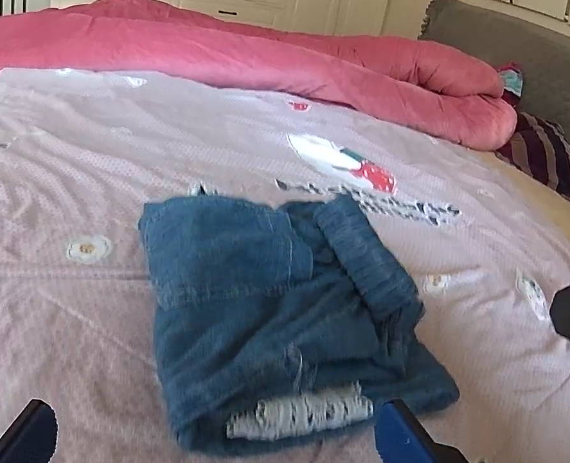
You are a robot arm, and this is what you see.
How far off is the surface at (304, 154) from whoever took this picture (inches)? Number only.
20.6

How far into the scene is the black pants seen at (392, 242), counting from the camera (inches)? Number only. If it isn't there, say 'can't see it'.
can't see it

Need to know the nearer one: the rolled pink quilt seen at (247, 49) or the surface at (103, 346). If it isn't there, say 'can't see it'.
surface at (103, 346)

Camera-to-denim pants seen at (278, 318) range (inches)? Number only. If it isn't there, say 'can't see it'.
7.5

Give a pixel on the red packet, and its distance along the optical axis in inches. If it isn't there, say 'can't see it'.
can't see it

